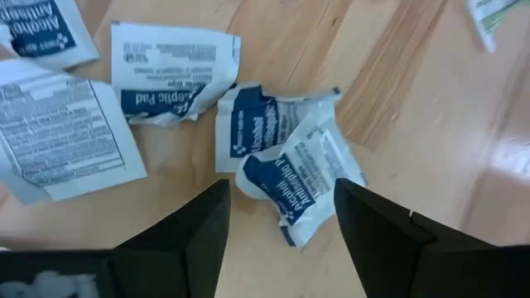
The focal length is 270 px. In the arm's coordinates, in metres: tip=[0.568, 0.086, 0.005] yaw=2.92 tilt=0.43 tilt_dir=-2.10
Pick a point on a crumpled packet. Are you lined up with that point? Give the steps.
Crumpled packet: at (302, 179)
Spot straight below the gripper: (288, 195)
Error right in the image ~ 0.007 m
Error up in the image ~ 0.006 m
Image right, in the arm's axes = (cos(yaw), sin(yaw)) = (cos(2.92), sin(2.92)) = (-0.976, 0.220)
Image up, in the arm's axes = (-sin(yaw), cos(yaw)) = (-0.220, -0.976)
Move = error right * image right + error up * image up = 0.007 * (-0.976, 0.220) + 0.006 * (-0.220, -0.976) = (-0.008, -0.004) m
Goal = tip + move = (0.568, 0.086) + (-0.008, -0.004) = (0.560, 0.082) m
Length of the move = sqrt((-0.008)**2 + (-0.004)**2) = 0.009 m
Lined up (within 0.02 m)? 0.009 < 0.02, so yes
